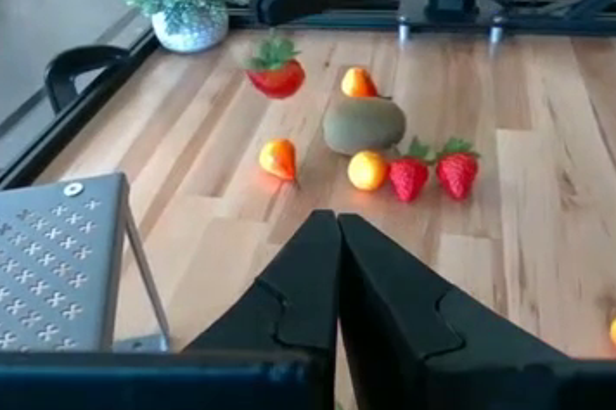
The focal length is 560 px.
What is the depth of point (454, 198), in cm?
45.4
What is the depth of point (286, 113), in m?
0.584
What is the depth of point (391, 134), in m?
0.480
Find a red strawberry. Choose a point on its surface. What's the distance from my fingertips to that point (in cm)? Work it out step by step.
Where the fingertips would meet: pixel (335, 247), depth ≈ 11.0 cm
Red strawberry: pixel (459, 161), depth ≈ 44.7 cm
Ahead = object depth − fingertip depth = 44.7 − 11.0 = 33.7 cm
Right of the fingertips ≈ 13.0 cm
Down from the fingertips ≈ -0.9 cm
Total distance = √(ahead² + right² + down²) = √(33.7² + 13.0² + (-0.9)²) = 36.1 cm
